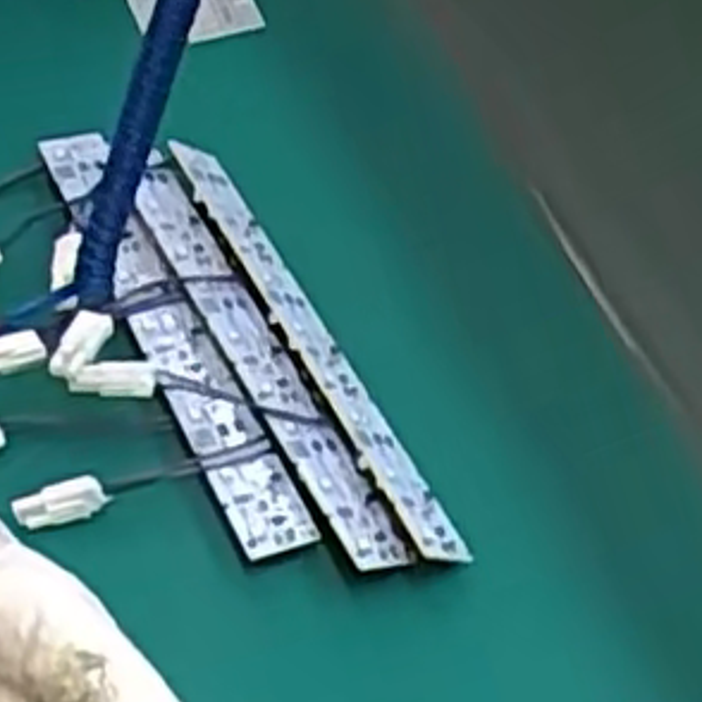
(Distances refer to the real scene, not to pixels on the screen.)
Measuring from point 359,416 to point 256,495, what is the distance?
0.142ft

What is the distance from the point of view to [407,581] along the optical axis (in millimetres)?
447

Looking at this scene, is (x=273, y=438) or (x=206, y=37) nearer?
(x=273, y=438)

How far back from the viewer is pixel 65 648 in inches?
8.89

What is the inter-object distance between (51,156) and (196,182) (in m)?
0.057

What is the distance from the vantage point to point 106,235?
1.204 feet

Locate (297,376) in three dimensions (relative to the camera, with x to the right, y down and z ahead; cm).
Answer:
(-1.8, 0.8, 48.1)

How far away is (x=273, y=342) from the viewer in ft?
1.618

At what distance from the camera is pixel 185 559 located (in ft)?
1.463

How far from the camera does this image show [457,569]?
1.465ft

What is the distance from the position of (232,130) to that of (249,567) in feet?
0.924

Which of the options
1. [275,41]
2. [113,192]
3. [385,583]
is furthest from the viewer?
[275,41]

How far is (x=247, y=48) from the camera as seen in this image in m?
0.640

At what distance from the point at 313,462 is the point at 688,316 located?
364 mm

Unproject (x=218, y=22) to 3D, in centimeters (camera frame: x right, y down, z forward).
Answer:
(-5.8, -14.4, 64.3)

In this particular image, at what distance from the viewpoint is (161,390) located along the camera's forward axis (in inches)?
18.31

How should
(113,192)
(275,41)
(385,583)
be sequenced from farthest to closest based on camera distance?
(275,41) → (385,583) → (113,192)

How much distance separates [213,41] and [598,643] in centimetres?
32.4

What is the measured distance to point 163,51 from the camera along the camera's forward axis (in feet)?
1.111

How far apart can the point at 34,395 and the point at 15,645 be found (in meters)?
0.239

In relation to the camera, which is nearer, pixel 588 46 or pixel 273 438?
pixel 273 438

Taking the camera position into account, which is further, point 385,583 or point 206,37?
point 206,37

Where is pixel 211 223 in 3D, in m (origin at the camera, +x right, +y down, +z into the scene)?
(-0.050, -0.046, 0.527)
